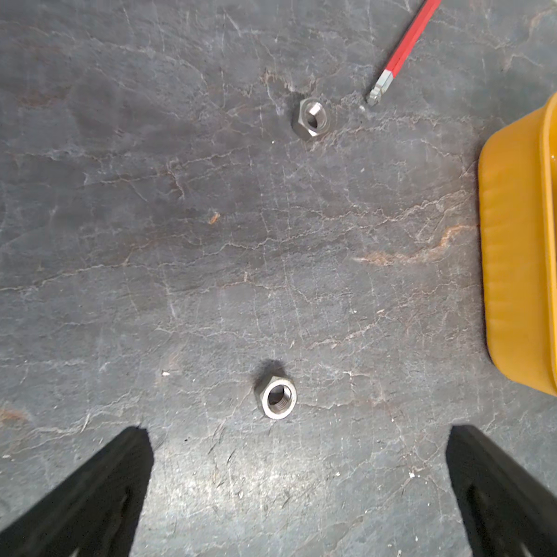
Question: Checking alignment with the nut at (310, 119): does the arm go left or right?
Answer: right

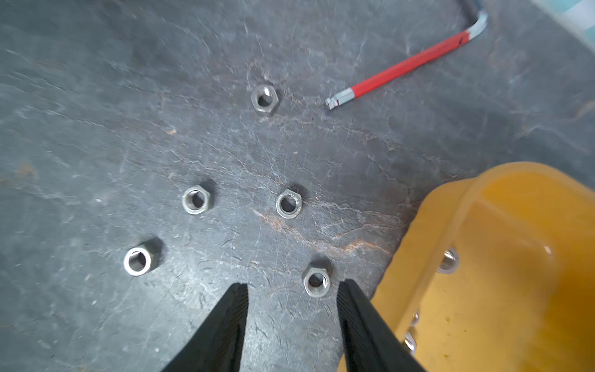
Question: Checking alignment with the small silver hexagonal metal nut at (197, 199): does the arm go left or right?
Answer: left

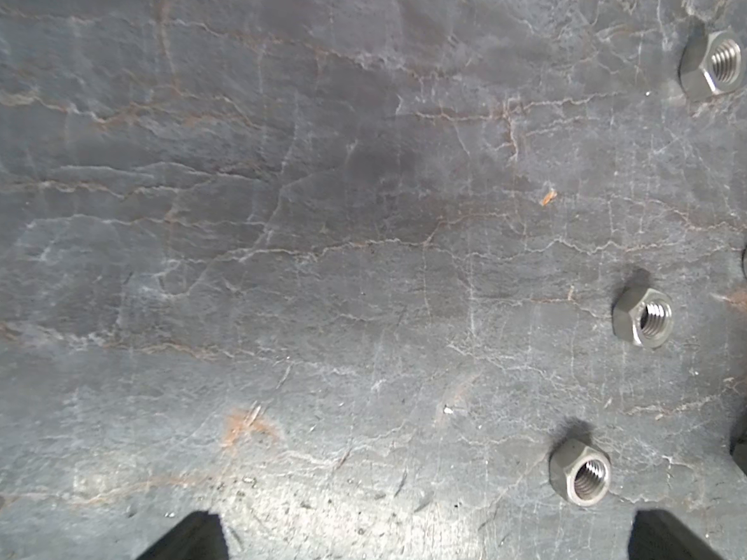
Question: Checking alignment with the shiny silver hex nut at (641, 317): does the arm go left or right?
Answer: right

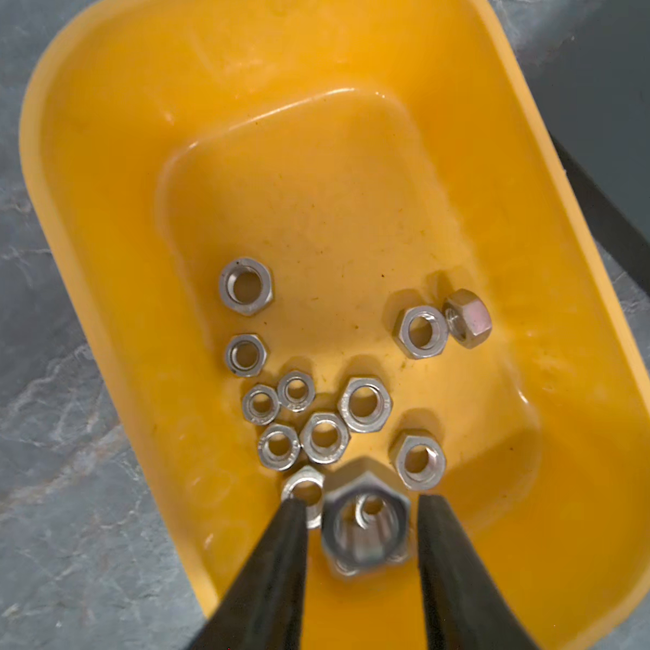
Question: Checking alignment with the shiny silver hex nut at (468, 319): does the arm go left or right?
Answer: right

